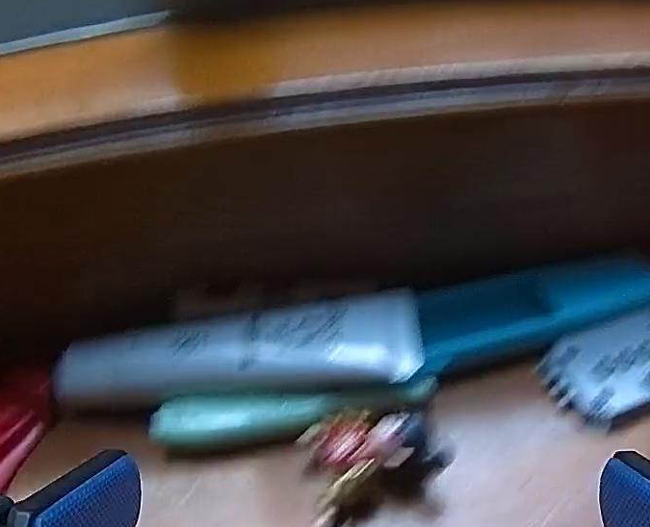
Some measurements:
[request] What's the distance to the spot at pixel 254,266 from the camera position?
[reply] 27.4 centimeters
[request] What's the range from the camera to the spot at pixel 150,109?
[reply] 24.2 centimeters
[request] what is distance of the spot at pixel 542,354 to the camera
[reply] 27.3 centimeters
[request] Depth reading at the spot at pixel 74,319?
[reply] 27.2 centimeters
[request] What depth would a depth sensor at the camera report for the spot at pixel 380,388?
[reply] 25.0 centimeters
[request] what is distance of the spot at pixel 150,189 to the camera
[reply] 24.7 centimeters
[request] For this image, determine the depth of the spot at pixel 195,237.
[reply] 26.2 centimeters
[request] How far are the spot at pixel 150,109 and the spot at pixel 254,266 from each other?
[reply] 7.2 centimeters
